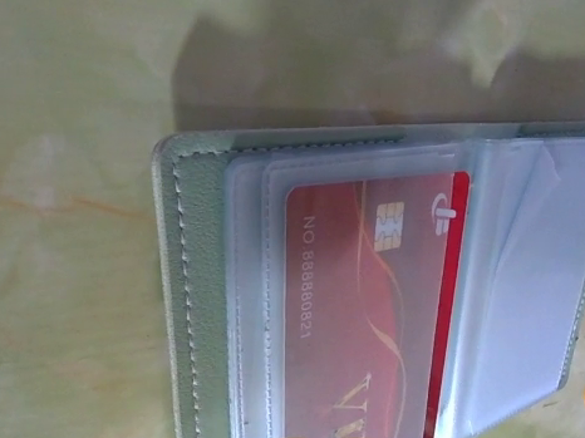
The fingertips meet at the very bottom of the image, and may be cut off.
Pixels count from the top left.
The gripper's vertical error to the red credit card at (355,318), expressed in its own frame, is one centimetre up.
The card holder at (198,341) lies roughly three centimetres from the fingertips.
The along-axis distance from the fingertips to the red credit card at (355,318) works out to three centimetres.
